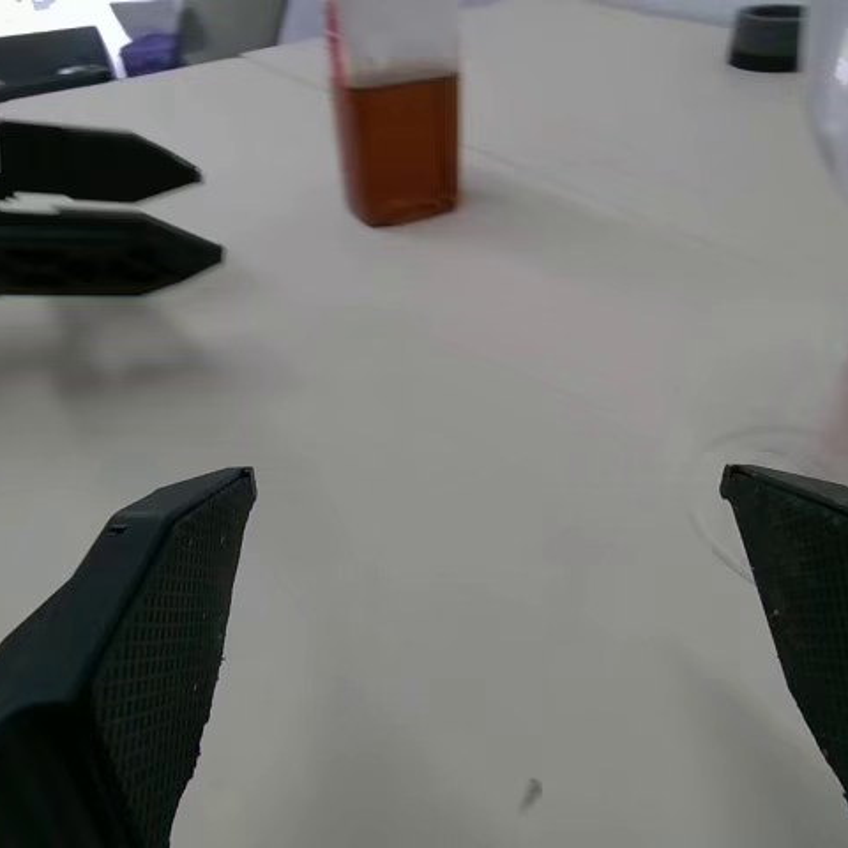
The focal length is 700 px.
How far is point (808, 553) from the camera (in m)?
0.082
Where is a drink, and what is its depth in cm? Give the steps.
Position in the image: (400, 128)
Opposite edges: (396, 83), (409, 221)
Size in pixels = sqrt((409 - 396)**2 + (221 - 83)**2) = 139 px
Real size ~ 6.4 cm
Distance from the camera = focal length * real size / size in pixels = 700 * 6.4 / 139 = 32.2 cm
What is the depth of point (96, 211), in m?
0.224
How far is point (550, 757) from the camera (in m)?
0.140
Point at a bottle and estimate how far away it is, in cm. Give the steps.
Position in the image: (396, 48)
Opposite edges: (336, 113), (458, 113)
Size in pixels = 458 - 336 = 122 px
Real size ~ 5.9 cm
Distance from the camera = focal length * real size / size in pixels = 700 * 5.9 / 122 = 33.9 cm
